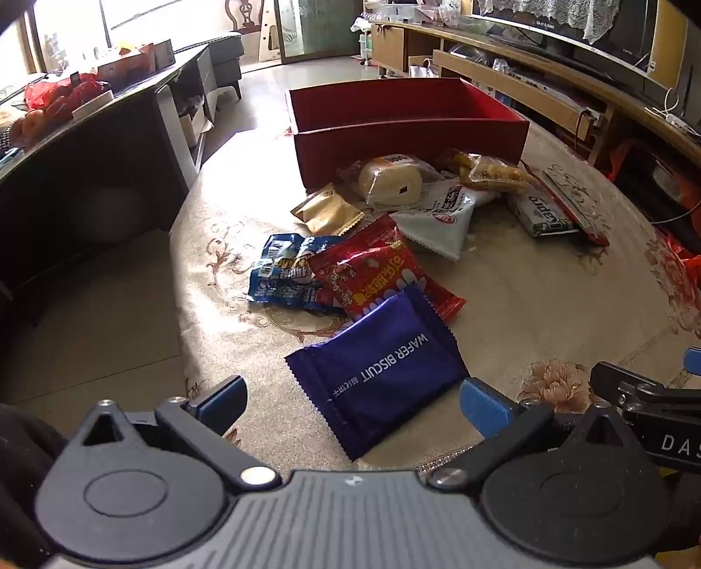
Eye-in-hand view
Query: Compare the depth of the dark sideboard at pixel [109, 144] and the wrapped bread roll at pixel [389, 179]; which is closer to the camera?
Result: the wrapped bread roll
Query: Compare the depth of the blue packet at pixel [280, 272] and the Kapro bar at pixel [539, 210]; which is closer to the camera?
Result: the blue packet
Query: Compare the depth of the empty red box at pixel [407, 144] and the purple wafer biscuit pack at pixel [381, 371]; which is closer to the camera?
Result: the purple wafer biscuit pack
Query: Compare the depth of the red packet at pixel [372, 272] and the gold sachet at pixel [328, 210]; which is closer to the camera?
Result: the red packet
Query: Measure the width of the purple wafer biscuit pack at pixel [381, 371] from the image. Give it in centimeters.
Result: 6.9 cm
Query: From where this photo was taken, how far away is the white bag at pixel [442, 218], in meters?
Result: 0.248 m
